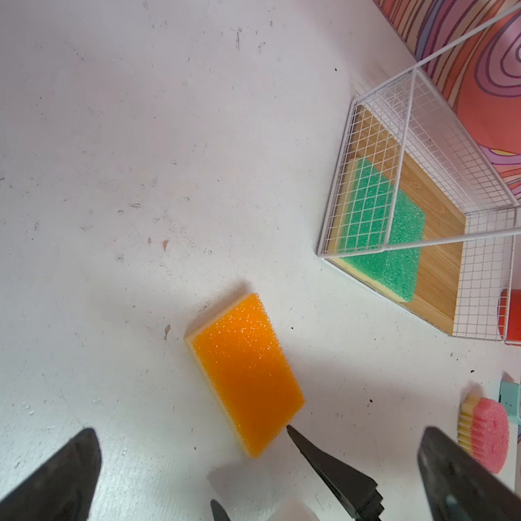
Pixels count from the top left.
The sideways correction needed to align the end effector with the rectangular sponge @ column 234, row 346 is 1.9 centimeters to the left.
The gripper's remaining advance to be level with the rectangular sponge @ column 234, row 346 is 14.9 centimeters.
